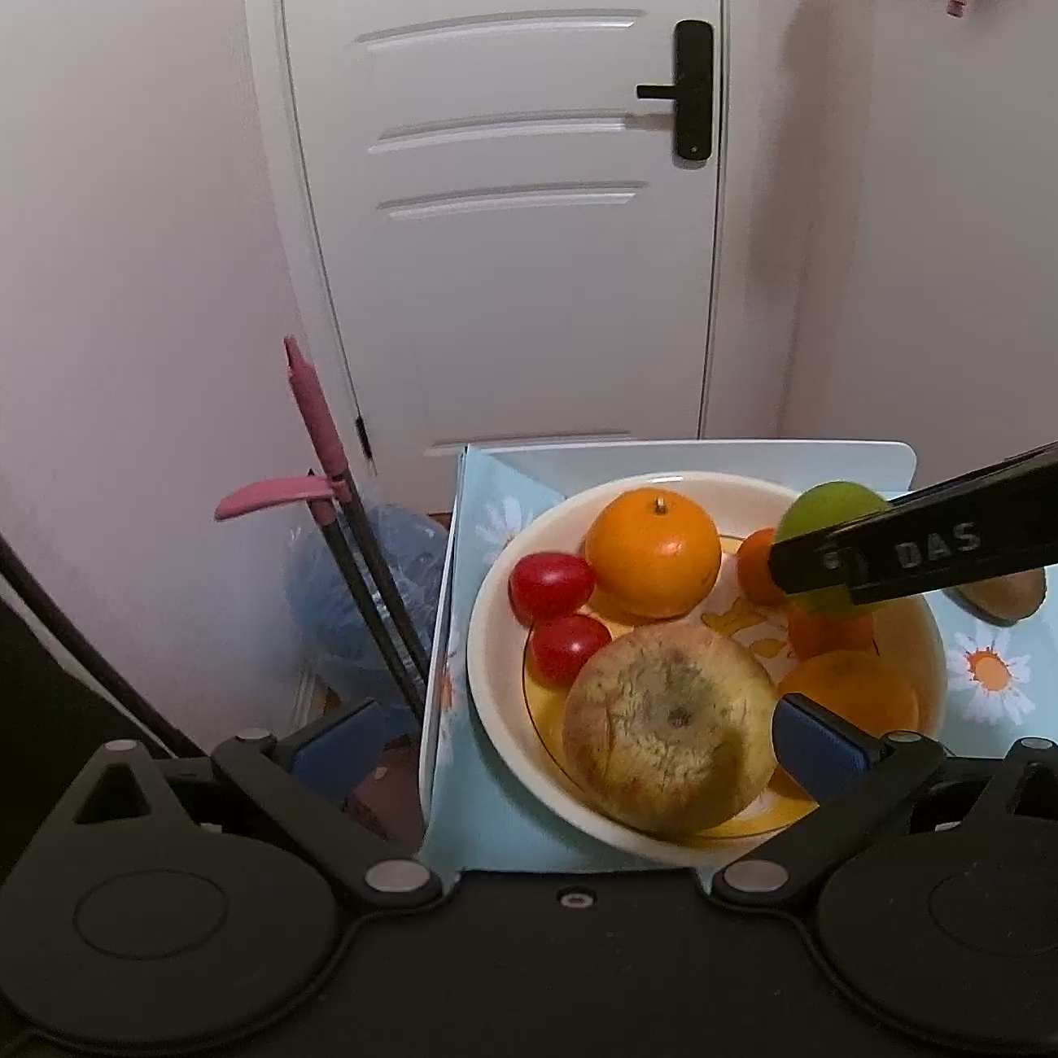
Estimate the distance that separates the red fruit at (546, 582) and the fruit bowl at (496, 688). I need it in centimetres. 5.1 centimetres.
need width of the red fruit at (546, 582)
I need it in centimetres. 3.6 centimetres.
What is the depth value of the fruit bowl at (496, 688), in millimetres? 228 millimetres.
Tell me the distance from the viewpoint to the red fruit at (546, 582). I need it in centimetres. 25.3 centimetres.
